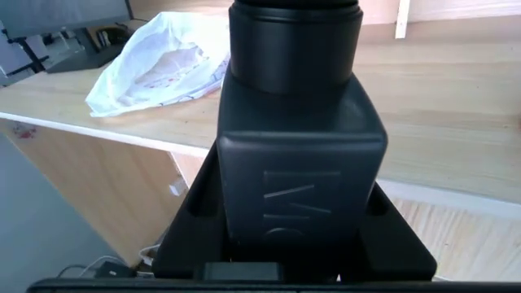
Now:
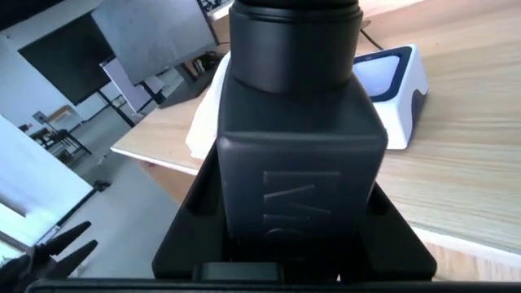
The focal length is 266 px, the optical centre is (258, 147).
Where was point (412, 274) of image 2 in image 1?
on the gripper
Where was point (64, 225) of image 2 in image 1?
out of view
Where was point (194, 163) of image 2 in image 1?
[95, 122]
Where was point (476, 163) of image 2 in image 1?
hidden
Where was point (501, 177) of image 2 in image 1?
hidden
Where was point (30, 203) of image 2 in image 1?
out of view
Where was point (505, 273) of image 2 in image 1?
hidden
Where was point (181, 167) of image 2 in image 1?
[75, 126]
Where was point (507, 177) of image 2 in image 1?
hidden
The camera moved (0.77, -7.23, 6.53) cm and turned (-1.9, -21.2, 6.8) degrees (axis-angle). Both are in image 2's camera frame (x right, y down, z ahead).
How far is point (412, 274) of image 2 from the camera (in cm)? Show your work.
Match in image 1: it moves with the camera, so can't triangulate
Depth ≈ 6.3 cm
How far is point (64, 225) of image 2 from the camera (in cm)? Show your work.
Match in image 1: out of view, so can't triangulate
Depth ≈ 279.0 cm
